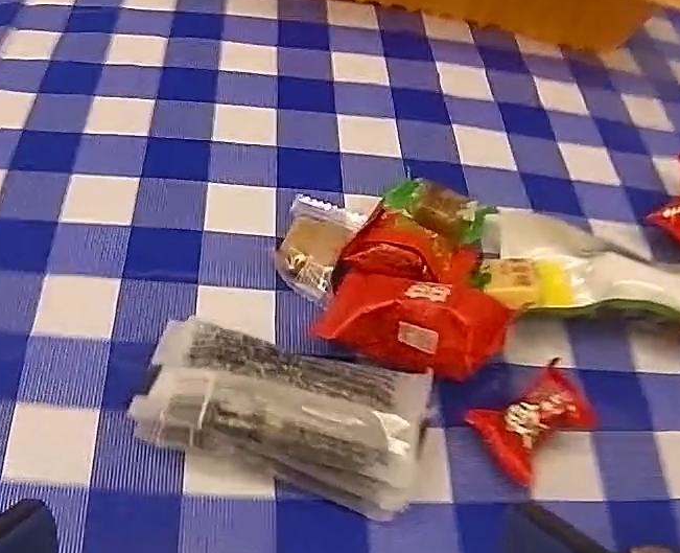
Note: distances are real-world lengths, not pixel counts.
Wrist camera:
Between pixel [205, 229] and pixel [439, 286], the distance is 9.3 cm.
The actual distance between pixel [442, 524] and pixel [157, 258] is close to 13.8 cm.
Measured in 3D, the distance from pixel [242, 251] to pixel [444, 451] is 10.6 cm.
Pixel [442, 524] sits 22.8 cm from the camera.
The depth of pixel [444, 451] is 24.7 cm.
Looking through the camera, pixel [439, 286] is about 26.0 cm away.
